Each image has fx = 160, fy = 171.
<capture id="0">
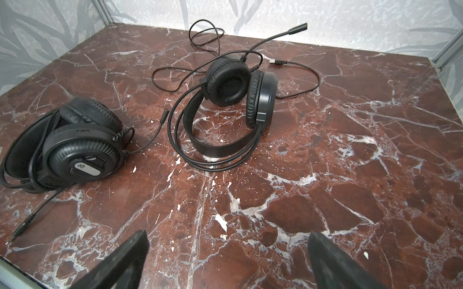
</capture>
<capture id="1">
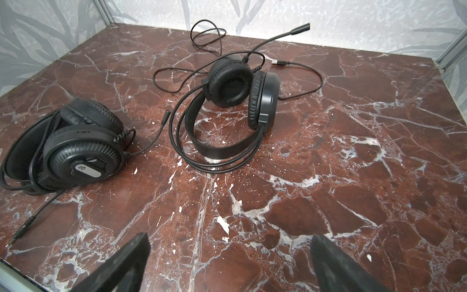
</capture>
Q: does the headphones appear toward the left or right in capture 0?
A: left
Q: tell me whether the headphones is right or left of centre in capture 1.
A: left
